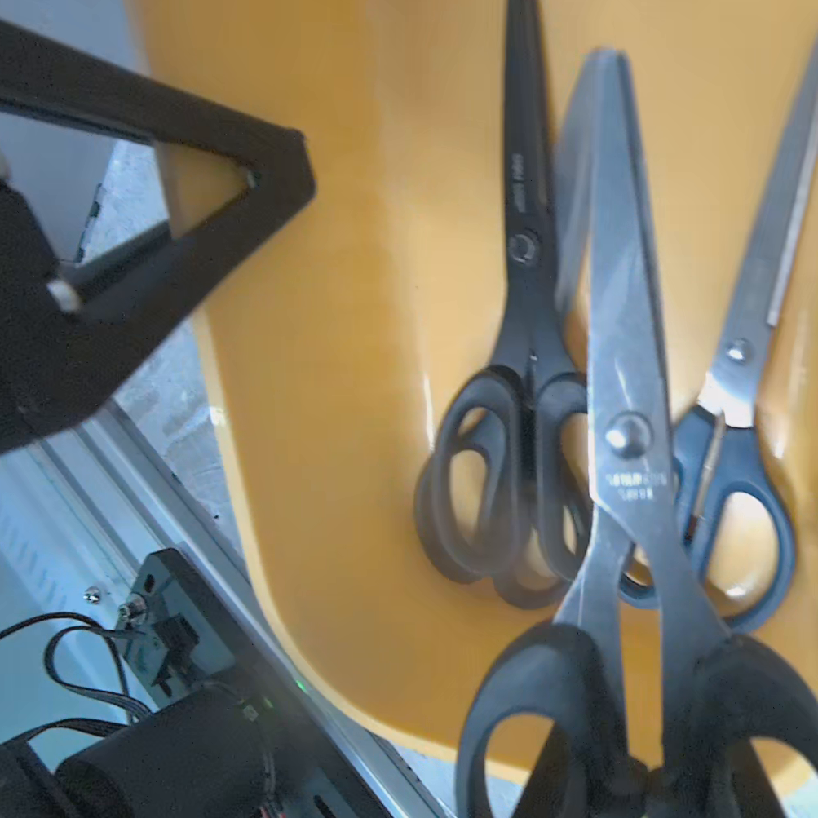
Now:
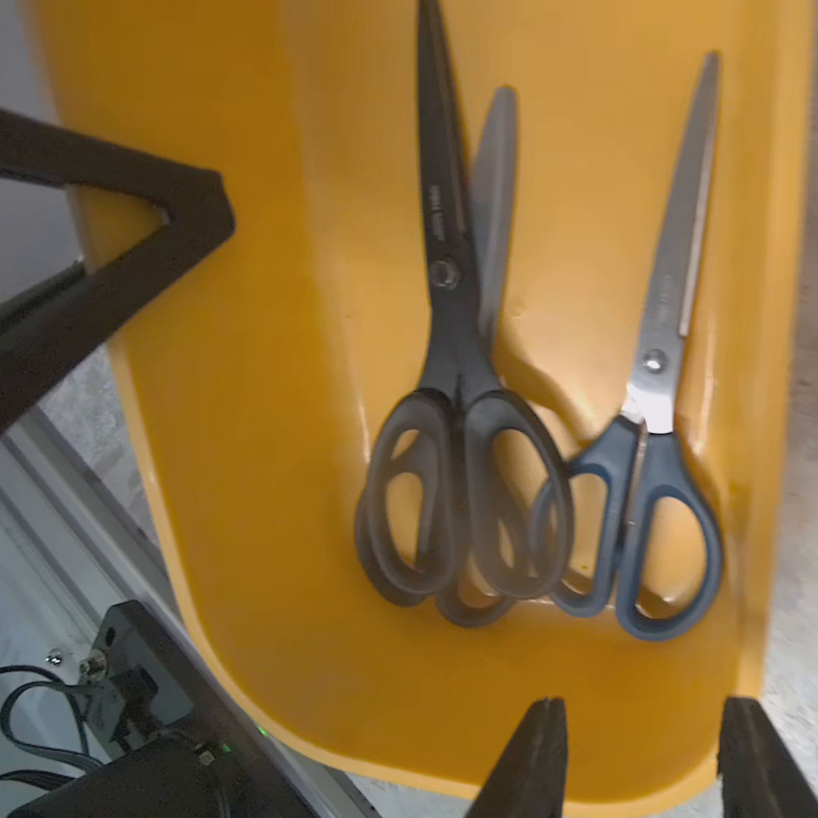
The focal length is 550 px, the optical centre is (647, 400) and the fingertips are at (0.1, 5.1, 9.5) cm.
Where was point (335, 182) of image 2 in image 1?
[413, 143]
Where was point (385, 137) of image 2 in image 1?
[468, 98]
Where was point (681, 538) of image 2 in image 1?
[751, 536]
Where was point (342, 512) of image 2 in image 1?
[402, 486]
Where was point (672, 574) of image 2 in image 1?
[738, 571]
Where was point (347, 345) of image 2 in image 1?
[416, 317]
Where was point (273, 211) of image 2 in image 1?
[349, 174]
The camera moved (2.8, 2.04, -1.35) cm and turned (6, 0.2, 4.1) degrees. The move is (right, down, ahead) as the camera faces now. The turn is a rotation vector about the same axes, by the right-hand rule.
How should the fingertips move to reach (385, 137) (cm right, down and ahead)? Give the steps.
Match in image 1: (468, 98)
Lens distortion: small
Without the rotation = (468, 98) rotated by (-6, -0.2, -4.1) degrees = (456, 181)
Shift in x = 456 − 385 = 71 px
Pixels from centre = 456 − 647 = -191 px
Depth = (focal length × move right − pixels from centre × move ahead) / shift = (550 × 2.8 − (-191) × (-1.35)) / 71 = (1540 − 257.85) / 71 = 1282.15 / 71 = 18.1 cm
Right of the camera ≈ -8.6 cm
Down from the camera ≈ -8.0 cm
Offset = (right, down, depth) − fingertips = (-8.6, -8.0, 18.1) − (0.1, 5.1, 9.5) = (-8.7, -13.1, 8.6) cm
Would the fingertips close on that exact spot? no
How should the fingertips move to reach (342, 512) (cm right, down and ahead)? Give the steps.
Match in image 1: (402, 486)
Lens distortion: small
Without the rotation = (402, 486) rotated by (-6, -0.2, -4.1) degrees = (403, 564)
Shift in x = 403 − 342 = 61 px
Pixels from centre = 403 − 647 = -244 px
Depth = (focal length × move right − pixels from centre × move ahead) / shift = (550 × 2.8 − (-244) × (-1.35)) / 61 = (1540 − 329.4) / 61 = 1210.6 / 61 = 19.8 cm
Right of the camera ≈ -11.0 cm
Down from the camera ≈ 3.8 cm
Offset = (right, down, depth) − fingertips = (-11.0, 3.8, 19.8) − (0.1, 5.1, 9.5) = (-11.1, -1.3, 10.3) cm
Would the fingertips close on that exact spot? no
